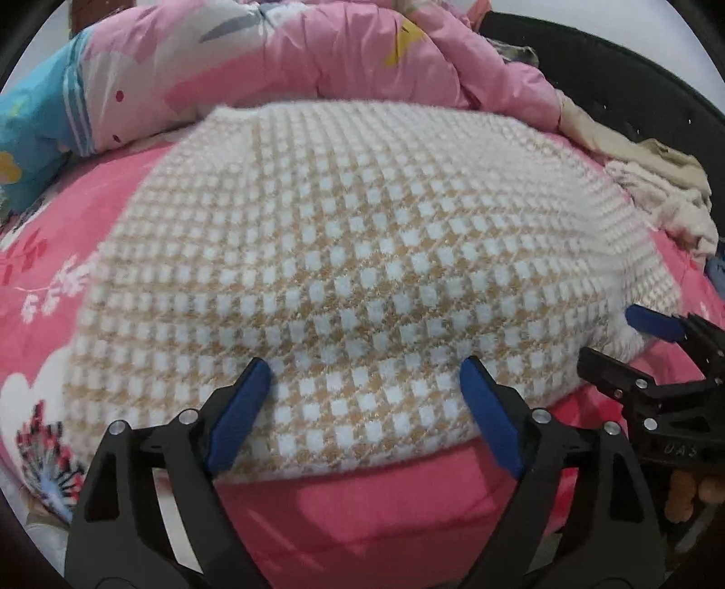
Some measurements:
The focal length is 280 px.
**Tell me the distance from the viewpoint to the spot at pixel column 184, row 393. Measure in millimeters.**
approximately 91 millimeters

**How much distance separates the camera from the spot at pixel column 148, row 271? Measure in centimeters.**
approximately 11 centimeters

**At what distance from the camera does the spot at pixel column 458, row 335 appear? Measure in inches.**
approximately 4 inches

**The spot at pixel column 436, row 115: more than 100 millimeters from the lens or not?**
yes

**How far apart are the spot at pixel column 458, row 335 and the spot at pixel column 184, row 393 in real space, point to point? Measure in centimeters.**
approximately 12 centimeters

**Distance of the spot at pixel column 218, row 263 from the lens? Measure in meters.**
approximately 0.12 meters

